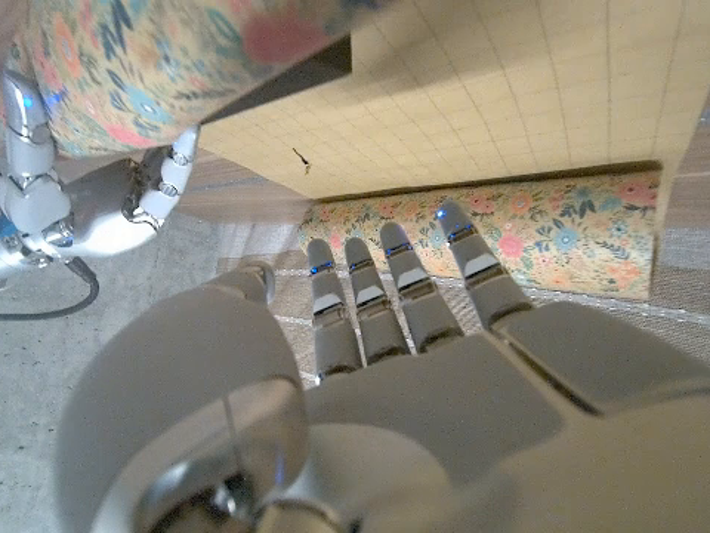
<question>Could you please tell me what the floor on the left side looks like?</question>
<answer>Grey and mottled, like concrete</answer>
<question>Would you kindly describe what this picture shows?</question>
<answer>Two metallic robotic hands are beside a partly unrolled sheet of floral paper, with its plain gridded back showing.</answer>
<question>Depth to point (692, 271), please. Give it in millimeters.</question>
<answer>428</answer>
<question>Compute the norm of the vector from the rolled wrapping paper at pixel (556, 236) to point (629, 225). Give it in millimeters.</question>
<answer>52</answer>
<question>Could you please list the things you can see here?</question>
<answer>I can see two robotic hands, floral-patterned paper with a gridded back, and a dark cable.</answer>
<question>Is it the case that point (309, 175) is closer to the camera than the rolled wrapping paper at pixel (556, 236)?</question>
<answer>No</answer>
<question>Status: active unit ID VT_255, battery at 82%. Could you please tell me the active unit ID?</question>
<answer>The active unit ID is VT_255.</answer>
